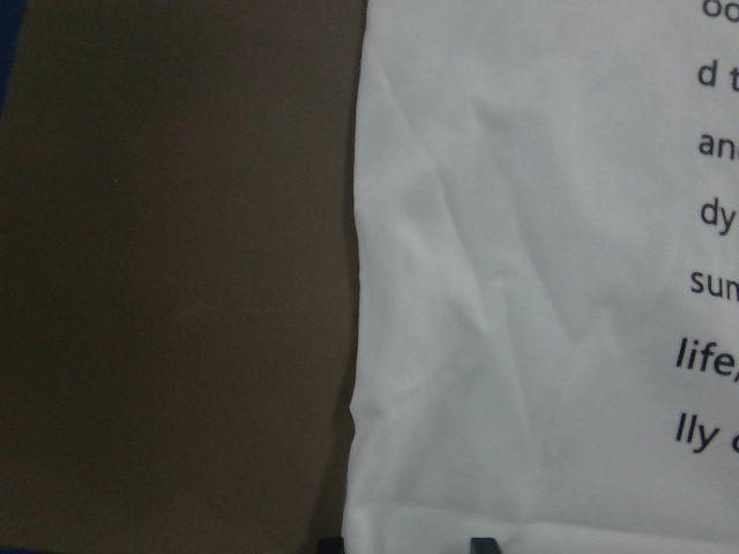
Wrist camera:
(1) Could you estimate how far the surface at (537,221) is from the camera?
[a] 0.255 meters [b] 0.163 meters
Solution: b
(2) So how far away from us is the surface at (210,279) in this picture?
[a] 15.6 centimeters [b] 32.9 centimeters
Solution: a
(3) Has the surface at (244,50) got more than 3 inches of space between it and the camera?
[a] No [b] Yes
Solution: b
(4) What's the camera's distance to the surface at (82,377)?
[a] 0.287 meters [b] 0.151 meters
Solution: b
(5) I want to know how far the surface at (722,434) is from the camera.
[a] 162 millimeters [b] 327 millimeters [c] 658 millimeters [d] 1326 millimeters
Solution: a
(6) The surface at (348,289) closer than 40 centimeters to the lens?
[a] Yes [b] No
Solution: a
